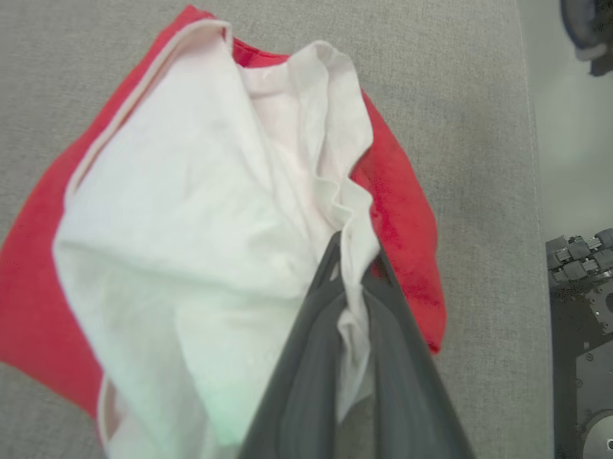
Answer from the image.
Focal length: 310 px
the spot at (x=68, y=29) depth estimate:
0.213 metres
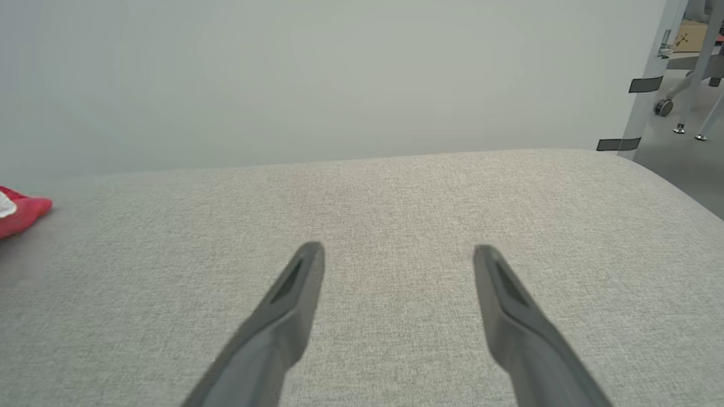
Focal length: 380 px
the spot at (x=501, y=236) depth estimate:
0.268 metres
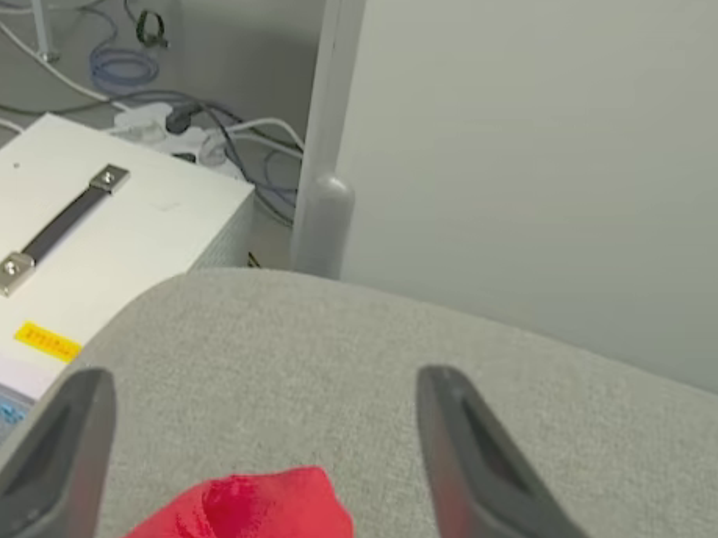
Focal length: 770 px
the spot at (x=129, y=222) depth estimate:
0.694 metres
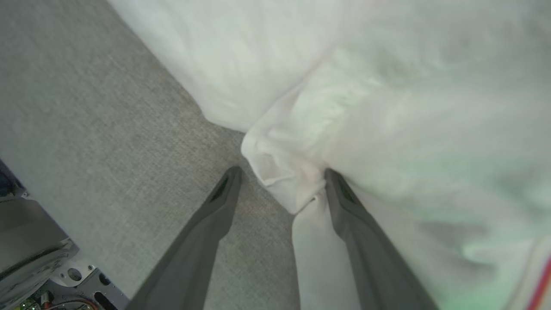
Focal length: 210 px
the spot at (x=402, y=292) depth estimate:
0.054 metres
